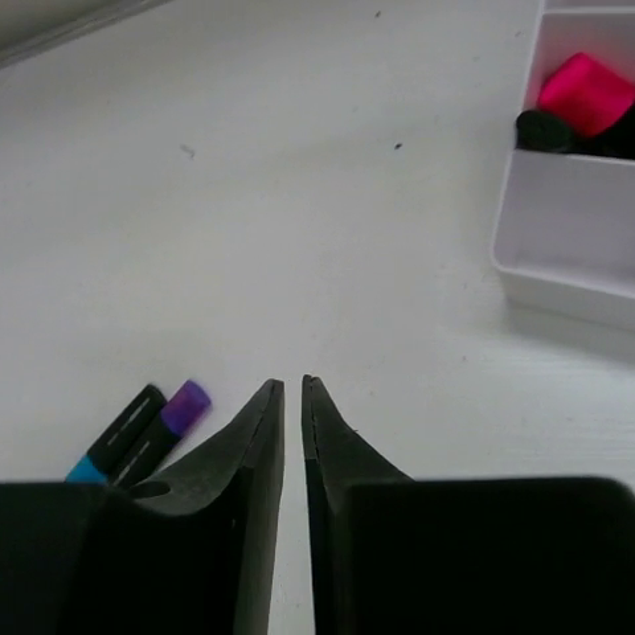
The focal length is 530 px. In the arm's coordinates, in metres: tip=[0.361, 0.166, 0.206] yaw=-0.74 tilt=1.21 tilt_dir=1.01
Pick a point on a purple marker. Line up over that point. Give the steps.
Purple marker: at (191, 402)
Where the gripper would land: (438, 434)
Error right in the picture ≈ -0.166 m
Error up in the picture ≈ 0.028 m
Picture right, in the arm's axes = (cos(yaw), sin(yaw)) = (cos(-0.74), sin(-0.74)) = (0.738, -0.674)
Picture up, in the arm's axes = (-sin(yaw), cos(yaw)) = (0.674, 0.738)
Move = error right * picture right + error up * picture up = -0.166 * (0.738, -0.674) + 0.028 * (0.674, 0.738) = (-0.104, 0.133) m
New position = tip + move = (0.361, 0.166) + (-0.104, 0.133) = (0.257, 0.299) m
Distance to move = sqrt((-0.104)^2 + 0.133^2) = 0.169 m
Already lined up (within 0.02 m)? 0.169 >= 0.02, so no
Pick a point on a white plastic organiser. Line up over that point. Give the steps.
White plastic organiser: at (610, 241)
Where the gripper would land: (438, 434)
Error right in the picture ≈ 0.101 m
Error up in the picture ≈ 0.091 m
Picture right, in the arm's axes = (cos(yaw), sin(yaw)) = (cos(-0.74), sin(-0.74)) = (0.738, -0.674)
Picture up, in the arm's axes = (-sin(yaw), cos(yaw)) = (0.674, 0.738)
Move = error right * picture right + error up * picture up = 0.101 * (0.738, -0.674) + 0.091 * (0.674, 0.738) = (0.136, -0.001) m
New position = tip + move = (0.361, 0.166) + (0.136, -0.001) = (0.497, 0.165) m
Distance to move = sqrt(0.136^2 + (-0.001)^2) = 0.136 m
Already lined up (within 0.02 m)? 0.136 >= 0.02, so no
